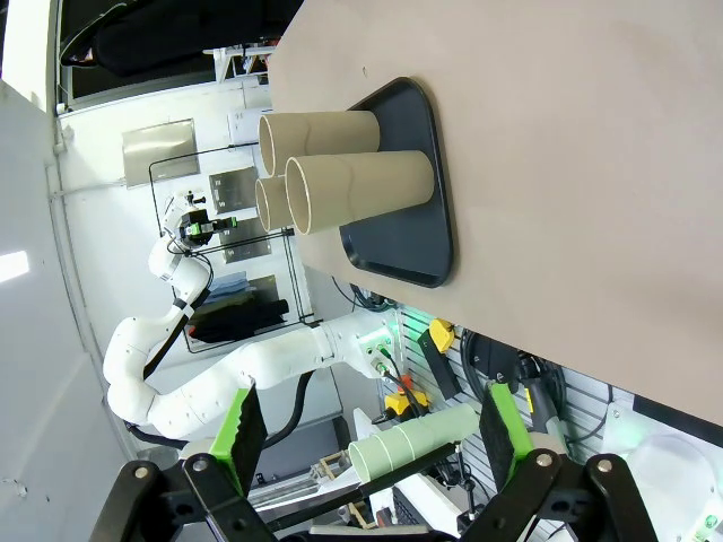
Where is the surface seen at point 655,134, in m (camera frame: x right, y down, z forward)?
(0.193, -0.099, 0.215)

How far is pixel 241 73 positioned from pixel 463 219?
341.7cm

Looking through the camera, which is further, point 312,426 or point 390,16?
point 312,426

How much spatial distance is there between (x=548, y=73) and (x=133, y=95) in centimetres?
438.7

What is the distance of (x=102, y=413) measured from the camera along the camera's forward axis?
3.271 metres

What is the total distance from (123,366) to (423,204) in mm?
808

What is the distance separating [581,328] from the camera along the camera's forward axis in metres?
0.322

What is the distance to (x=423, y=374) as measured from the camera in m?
0.935

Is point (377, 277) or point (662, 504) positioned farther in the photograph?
point (377, 277)

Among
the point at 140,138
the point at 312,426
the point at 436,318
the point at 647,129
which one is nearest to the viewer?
the point at 647,129

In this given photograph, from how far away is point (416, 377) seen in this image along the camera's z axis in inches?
38.19

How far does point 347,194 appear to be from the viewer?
415 millimetres

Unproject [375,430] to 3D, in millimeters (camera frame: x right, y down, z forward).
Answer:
(23, 443, 1171)

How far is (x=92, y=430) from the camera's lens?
113.53 inches

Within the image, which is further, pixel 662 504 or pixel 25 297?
pixel 25 297

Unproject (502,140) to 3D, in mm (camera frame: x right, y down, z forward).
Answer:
(125, -132, 353)

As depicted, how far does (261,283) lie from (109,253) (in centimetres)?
163.5

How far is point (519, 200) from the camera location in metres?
0.357

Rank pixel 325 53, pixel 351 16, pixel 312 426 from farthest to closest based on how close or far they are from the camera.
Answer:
1. pixel 312 426
2. pixel 325 53
3. pixel 351 16

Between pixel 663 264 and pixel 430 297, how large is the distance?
33.2 centimetres

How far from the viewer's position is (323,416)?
14.674 ft

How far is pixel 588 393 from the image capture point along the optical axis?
49.4 cm

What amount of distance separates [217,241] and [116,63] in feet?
7.664
